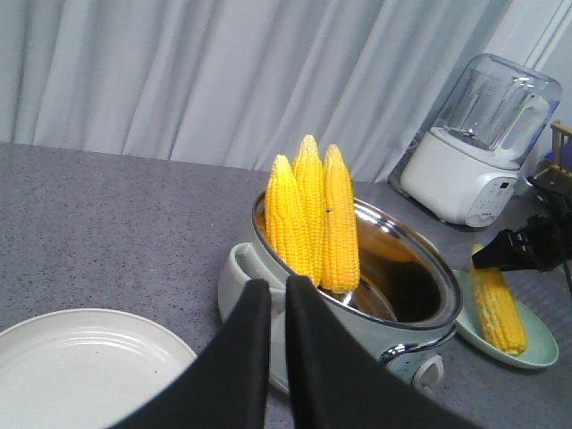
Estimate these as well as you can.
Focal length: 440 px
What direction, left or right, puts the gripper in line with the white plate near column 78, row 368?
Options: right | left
left
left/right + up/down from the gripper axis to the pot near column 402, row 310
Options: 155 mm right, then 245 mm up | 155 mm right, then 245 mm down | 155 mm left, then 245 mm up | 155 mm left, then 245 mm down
155 mm right, then 245 mm down
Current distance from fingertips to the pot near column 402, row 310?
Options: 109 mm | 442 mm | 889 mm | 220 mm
442 mm
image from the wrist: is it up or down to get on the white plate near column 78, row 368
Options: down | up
down
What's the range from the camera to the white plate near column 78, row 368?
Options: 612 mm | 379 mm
379 mm
